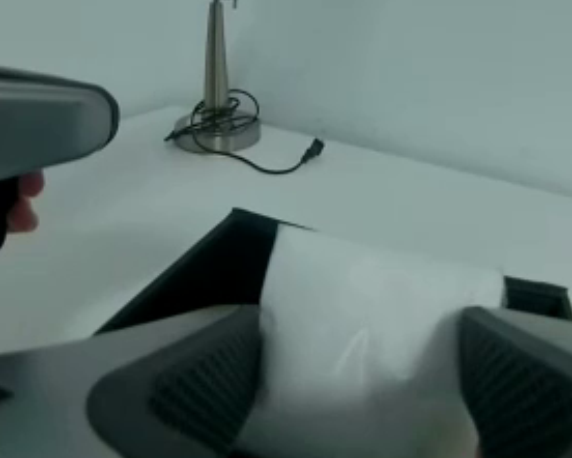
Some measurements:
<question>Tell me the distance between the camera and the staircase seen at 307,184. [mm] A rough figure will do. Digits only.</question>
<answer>No staircase visible</answer>
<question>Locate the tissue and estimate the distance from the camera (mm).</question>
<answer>357,332, 96 mm</answer>
